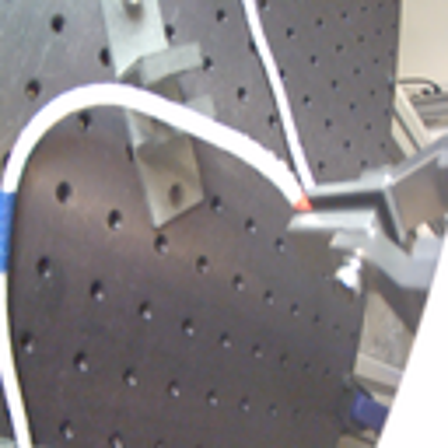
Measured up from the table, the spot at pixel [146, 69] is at 2.8 cm.
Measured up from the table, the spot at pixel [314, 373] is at 0.0 cm.
